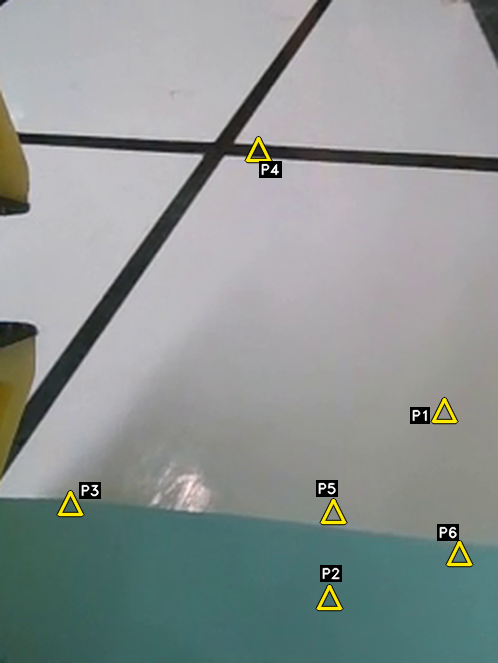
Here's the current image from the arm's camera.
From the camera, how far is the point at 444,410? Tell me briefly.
Close to 10.0 centimeters.
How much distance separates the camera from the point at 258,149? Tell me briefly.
Depth: 14.9 centimeters.
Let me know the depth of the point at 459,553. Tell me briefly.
8.7 centimeters.
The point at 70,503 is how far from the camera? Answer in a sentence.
The camera is 10.3 centimeters from the point at 70,503.
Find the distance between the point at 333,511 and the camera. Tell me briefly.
Roughly 9.4 centimeters.
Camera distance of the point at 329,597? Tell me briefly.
Maybe 8.7 centimeters.
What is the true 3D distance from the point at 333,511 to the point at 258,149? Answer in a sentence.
That's roughly 7.7 centimeters.
